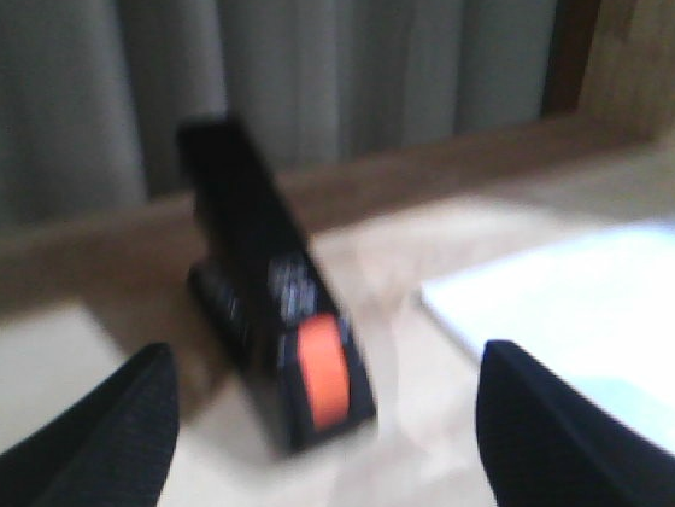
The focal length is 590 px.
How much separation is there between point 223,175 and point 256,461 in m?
0.124

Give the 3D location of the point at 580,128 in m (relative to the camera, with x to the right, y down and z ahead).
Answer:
(0.216, -0.111, 0.528)

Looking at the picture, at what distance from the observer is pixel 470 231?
379 mm

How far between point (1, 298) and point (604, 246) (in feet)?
1.132

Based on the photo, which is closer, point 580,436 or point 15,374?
point 580,436

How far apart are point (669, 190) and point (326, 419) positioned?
32.9cm

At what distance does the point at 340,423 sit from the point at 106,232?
228mm

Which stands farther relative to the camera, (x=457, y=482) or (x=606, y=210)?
(x=606, y=210)

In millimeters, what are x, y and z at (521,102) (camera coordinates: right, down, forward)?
(186, -153, 599)

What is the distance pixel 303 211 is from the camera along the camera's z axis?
0.402 m

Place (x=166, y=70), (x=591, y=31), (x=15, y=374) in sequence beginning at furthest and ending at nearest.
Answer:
(x=591, y=31), (x=166, y=70), (x=15, y=374)

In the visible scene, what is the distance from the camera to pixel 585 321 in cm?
30.2

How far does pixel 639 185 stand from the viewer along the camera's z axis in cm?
43.2

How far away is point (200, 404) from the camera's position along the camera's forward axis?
256 millimetres

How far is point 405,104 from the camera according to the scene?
577mm

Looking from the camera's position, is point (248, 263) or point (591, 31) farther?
point (591, 31)

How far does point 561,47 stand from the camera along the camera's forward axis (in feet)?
1.887

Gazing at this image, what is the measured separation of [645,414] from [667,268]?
0.398 feet

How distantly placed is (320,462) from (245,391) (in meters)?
0.050

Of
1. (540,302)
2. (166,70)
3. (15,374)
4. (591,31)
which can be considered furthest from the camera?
(591,31)

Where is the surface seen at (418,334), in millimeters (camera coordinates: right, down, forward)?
(40, 40, 292)

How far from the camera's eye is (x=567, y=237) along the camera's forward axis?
373 mm

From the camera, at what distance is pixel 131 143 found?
1.556 ft
